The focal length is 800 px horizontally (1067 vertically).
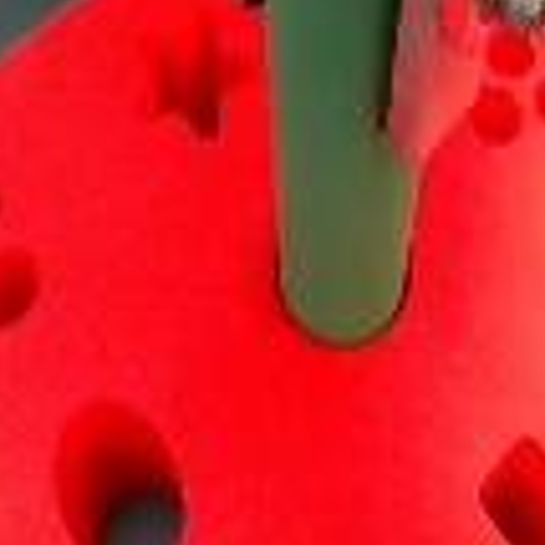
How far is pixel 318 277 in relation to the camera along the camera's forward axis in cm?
17.9

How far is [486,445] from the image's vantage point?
7.30 inches

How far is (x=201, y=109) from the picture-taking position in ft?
0.852

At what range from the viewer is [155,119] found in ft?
0.786

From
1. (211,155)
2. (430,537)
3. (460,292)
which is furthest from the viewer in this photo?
(211,155)

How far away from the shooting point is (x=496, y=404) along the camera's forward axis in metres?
0.189

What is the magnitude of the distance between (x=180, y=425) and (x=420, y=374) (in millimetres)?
58

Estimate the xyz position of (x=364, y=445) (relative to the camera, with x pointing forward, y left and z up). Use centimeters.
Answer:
(18.7, -2.1, -3.0)

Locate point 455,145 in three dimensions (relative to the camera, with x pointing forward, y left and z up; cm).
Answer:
(21.8, -5.1, 2.7)

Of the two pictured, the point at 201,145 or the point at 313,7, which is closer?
the point at 313,7

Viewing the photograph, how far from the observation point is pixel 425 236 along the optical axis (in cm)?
20.7

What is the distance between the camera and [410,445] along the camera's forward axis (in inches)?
7.34

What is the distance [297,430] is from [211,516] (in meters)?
0.025

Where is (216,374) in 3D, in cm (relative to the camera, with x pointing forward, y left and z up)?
(19.6, 1.3, -1.8)

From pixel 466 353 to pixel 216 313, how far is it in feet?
0.203

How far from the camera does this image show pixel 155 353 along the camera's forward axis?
199mm

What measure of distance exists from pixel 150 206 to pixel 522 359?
0.100m

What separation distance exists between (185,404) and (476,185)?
0.289 feet

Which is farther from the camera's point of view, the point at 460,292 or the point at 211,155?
the point at 211,155

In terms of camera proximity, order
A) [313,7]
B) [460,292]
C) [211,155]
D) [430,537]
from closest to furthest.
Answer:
[313,7], [430,537], [460,292], [211,155]

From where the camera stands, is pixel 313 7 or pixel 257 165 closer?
pixel 313 7

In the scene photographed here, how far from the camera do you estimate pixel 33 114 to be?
229 millimetres

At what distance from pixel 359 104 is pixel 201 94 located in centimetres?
12.5
